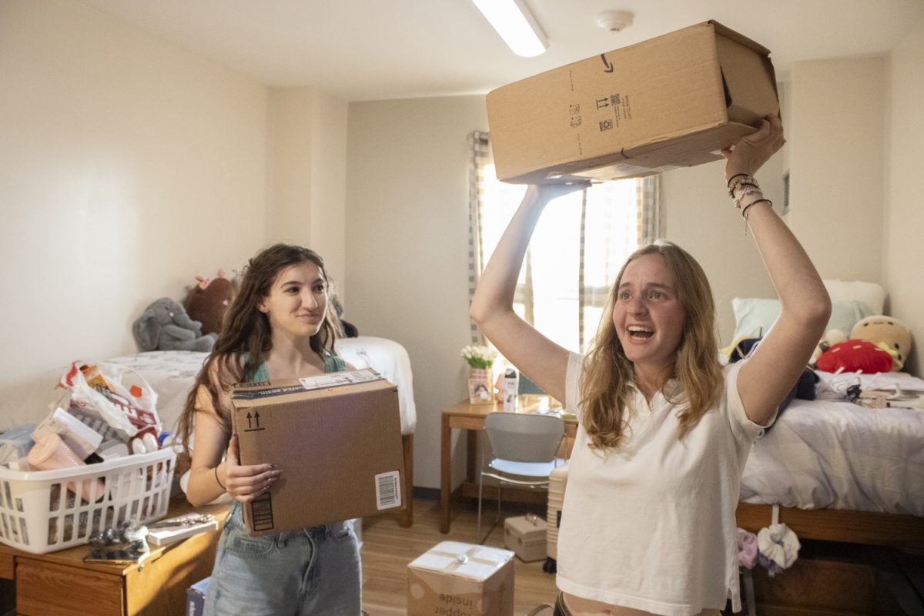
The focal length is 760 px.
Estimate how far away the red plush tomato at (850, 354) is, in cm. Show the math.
Edges: (816, 360), (894, 362)
True size ≈ 33.1 cm
Apparent size = √((894 - 816)² + (362 - 360)²) = 78 px
Depth = focal length × true size / apparent size = 760 × 33.1 / 78 = 322.5 cm
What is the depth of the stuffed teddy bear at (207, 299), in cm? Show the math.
Edges: (232, 273), (206, 334)
True size ≈ 33.2 cm
Apparent size = √((232 - 206)² + (334 - 273)²) = 66 px
Depth = focal length × true size / apparent size = 760 × 33.2 / 66 = 382.3 cm
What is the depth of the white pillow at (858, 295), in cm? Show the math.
Edges: (825, 286), (886, 296)
True size ≈ 30.0 cm
Apparent size = √((886 - 825)² + (296 - 286)²) = 62 px
Depth = focal length × true size / apparent size = 760 × 30.0 / 62 = 367.7 cm
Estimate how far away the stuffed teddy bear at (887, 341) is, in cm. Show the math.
Edges: (859, 321), (908, 357)
True size ≈ 26.8 cm
Apparent size = √((908 - 859)² + (357 - 321)²) = 61 px
Depth = focal length × true size / apparent size = 760 × 26.8 / 61 = 333.9 cm
